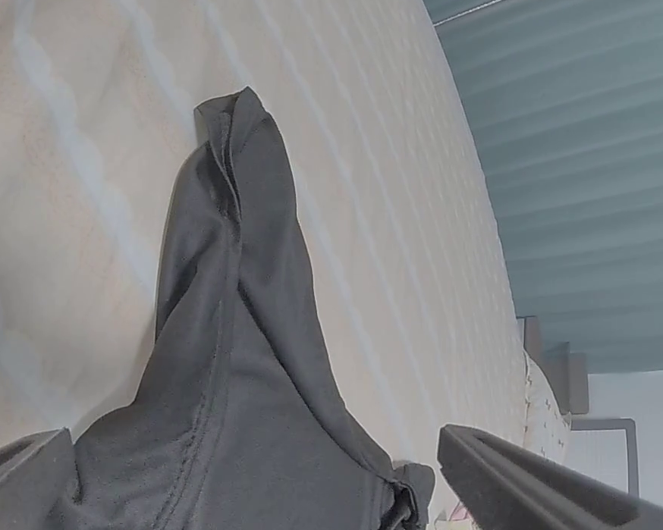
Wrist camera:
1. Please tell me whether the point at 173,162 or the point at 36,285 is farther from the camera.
The point at 173,162.
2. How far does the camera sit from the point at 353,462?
330 mm.
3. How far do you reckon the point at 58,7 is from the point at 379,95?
411 mm.
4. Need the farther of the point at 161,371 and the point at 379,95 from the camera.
The point at 379,95.
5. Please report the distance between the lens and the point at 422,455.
476 mm.
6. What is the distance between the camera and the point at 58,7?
141 mm.
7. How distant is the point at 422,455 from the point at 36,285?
477 mm.
